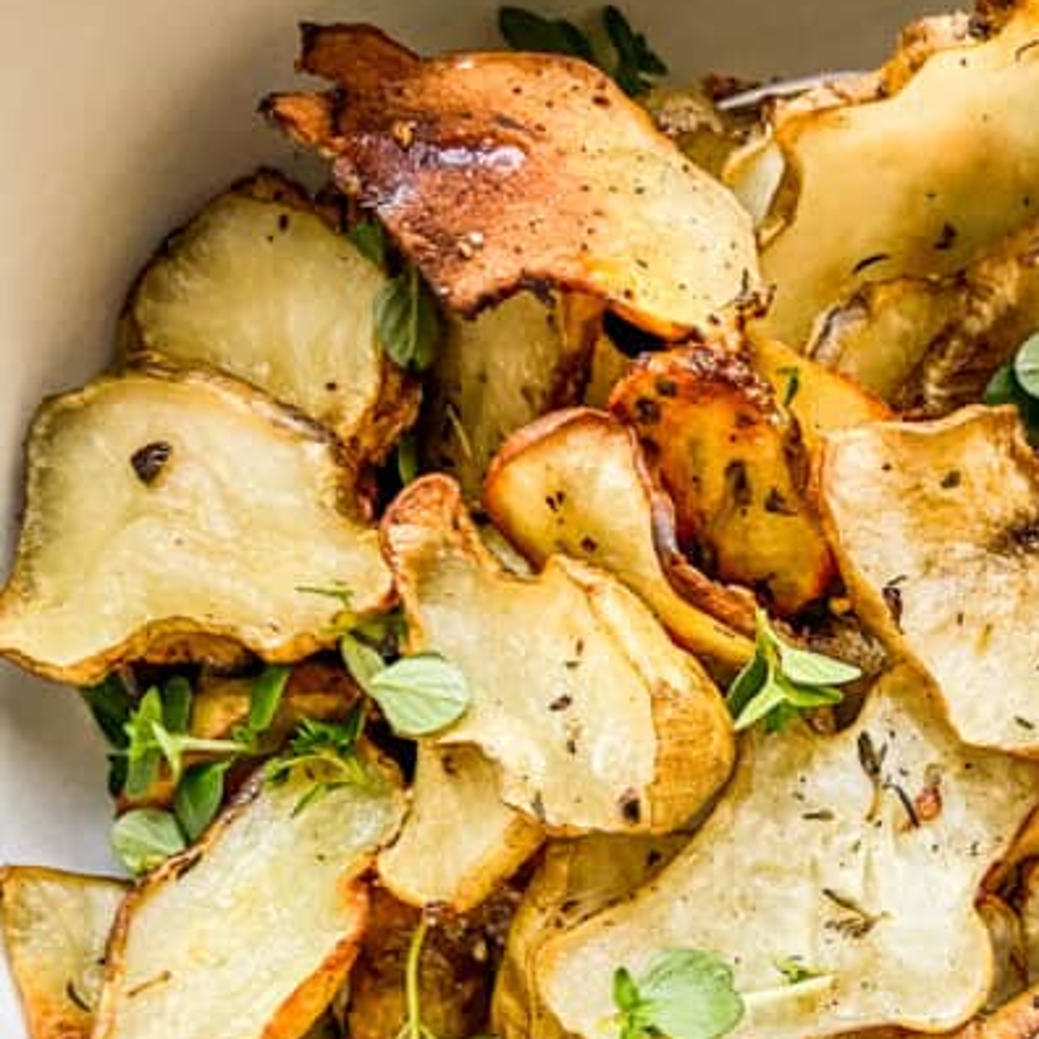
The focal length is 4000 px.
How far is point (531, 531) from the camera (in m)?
0.417
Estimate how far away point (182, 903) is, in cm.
42.1
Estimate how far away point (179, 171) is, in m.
0.443
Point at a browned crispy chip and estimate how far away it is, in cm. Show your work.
Position in the image: (523, 177)
Edge pixels: (274, 95), (754, 279)
Apparent size = √((754 − 274)² + (279 − 95)²) = 514 px
Physical size ≈ 5.4 cm
Distance from the camera = focal length × physical size / apparent size = 4000 × 5.4 / 514 = 42.0 cm
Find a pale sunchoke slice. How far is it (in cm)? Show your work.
Position in the image: (819, 882)
Edge pixels: (557, 1016), (1035, 775)
Apparent size = √((1035 − 557)² + (1016 − 775)²) = 535 px
Physical size ≈ 5.6 cm
Distance from the camera = focal length × physical size / apparent size = 4000 × 5.6 / 535 = 41.9 cm
